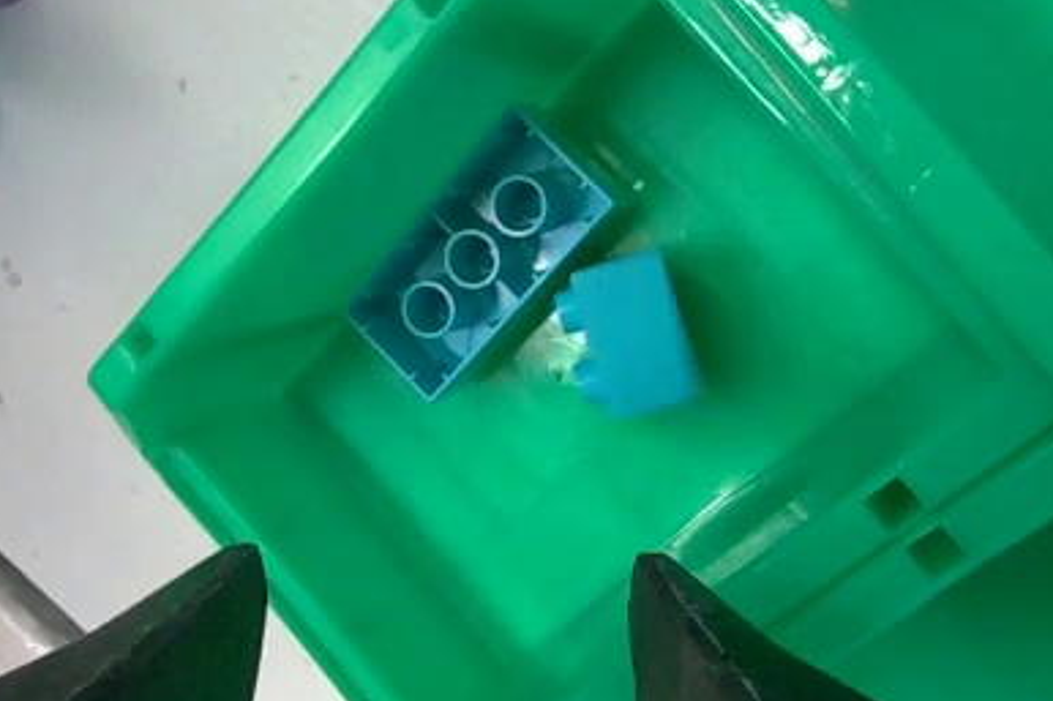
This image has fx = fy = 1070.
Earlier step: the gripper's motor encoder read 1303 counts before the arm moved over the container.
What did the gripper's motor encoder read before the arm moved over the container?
The gripper's motor encoder read 1303 counts.
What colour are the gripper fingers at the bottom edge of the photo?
Black or very dark grey
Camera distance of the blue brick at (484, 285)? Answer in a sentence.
It's 24.2 cm away.
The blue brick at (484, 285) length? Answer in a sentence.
It's 6.3 cm long.
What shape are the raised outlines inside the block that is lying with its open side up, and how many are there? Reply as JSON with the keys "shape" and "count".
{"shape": "circle", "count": 3}
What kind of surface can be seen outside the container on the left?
It is a pale, whitish surface with a few small dark marks.
